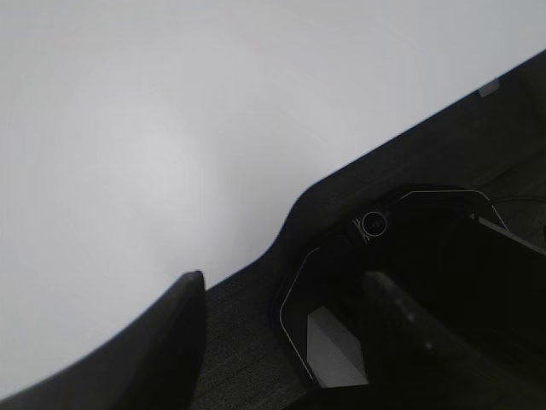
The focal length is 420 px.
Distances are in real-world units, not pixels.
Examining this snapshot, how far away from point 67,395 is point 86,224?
0.23 metres

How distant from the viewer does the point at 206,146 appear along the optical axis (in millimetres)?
281

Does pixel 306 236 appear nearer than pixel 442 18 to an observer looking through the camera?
No

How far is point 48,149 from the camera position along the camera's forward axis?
0.28m

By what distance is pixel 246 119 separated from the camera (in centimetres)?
28.5

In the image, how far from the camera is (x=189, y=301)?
10.0 cm

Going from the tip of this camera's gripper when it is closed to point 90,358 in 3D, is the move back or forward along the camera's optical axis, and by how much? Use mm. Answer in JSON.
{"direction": "back", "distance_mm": 44}

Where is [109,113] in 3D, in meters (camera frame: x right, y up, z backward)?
(-0.108, 0.051, -0.280)

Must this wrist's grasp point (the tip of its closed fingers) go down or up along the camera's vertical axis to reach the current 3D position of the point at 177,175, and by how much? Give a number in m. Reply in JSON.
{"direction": "up", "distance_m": 0.041}

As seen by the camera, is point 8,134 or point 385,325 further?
point 8,134

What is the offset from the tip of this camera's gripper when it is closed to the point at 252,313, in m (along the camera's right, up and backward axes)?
(-0.049, -0.257, -0.861)

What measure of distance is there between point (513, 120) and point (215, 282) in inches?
41.83

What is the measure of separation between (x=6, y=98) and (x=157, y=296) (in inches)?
6.41

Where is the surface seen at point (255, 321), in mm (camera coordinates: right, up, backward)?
(-41, -306, -980)

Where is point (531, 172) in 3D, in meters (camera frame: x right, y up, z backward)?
(0.654, 0.043, -1.070)

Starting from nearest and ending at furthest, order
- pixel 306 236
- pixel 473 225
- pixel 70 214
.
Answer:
pixel 70 214
pixel 473 225
pixel 306 236

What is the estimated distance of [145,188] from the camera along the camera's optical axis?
276 mm

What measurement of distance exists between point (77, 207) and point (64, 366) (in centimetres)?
9.7

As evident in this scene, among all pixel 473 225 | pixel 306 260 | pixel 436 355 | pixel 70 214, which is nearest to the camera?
pixel 436 355

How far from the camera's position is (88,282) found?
267 mm

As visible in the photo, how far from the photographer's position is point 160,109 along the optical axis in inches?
11.11

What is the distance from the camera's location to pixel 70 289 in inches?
10.46

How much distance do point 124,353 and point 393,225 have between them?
0.89 meters

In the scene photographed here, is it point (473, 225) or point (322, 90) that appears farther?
point (473, 225)

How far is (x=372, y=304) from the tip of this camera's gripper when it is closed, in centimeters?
2.7

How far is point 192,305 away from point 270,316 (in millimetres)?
885

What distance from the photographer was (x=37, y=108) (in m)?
0.28
